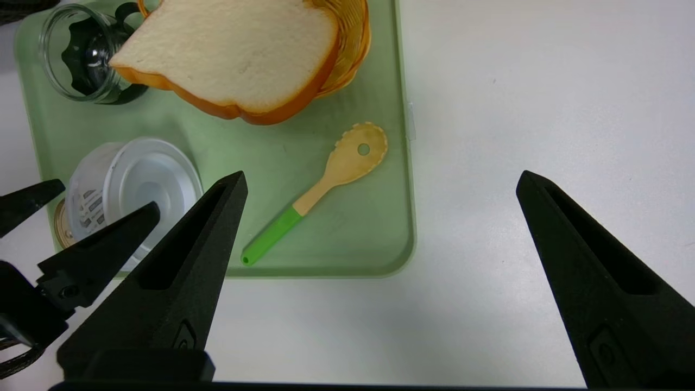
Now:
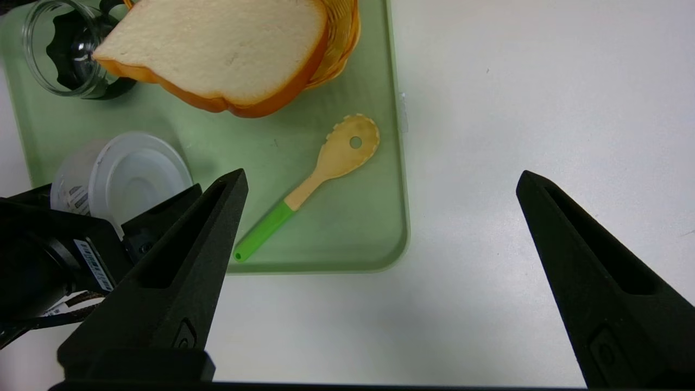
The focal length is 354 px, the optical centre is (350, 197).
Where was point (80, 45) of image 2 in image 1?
[94, 52]
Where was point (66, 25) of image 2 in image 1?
[81, 31]
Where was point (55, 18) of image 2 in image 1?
[71, 25]
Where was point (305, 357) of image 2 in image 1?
[311, 361]
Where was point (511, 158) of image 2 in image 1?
[517, 167]
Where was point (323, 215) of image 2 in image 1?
[330, 221]
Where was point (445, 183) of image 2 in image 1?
[452, 191]
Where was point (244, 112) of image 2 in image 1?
[257, 119]
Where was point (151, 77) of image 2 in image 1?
[166, 84]
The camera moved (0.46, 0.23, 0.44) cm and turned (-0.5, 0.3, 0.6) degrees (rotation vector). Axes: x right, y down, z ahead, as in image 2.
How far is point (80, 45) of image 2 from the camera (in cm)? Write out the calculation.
Same point in image 1: (94, 52)
Lens distortion: small
Without the rotation = (94, 52) rotated by (0.5, -0.3, -0.6) degrees = (89, 51)
Parallax in x = 89 − 80 = 9 px, too small to triangulate
Depth by eye ≈ 30.3 cm
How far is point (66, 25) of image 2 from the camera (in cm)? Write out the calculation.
Same point in image 1: (81, 31)
Lens distortion: small
Without the rotation = (81, 31) rotated by (0.5, -0.3, -0.6) degrees = (75, 29)
Parallax in x = 75 − 66 = 9 px, too small to triangulate
Depth by eye ≈ 29.7 cm
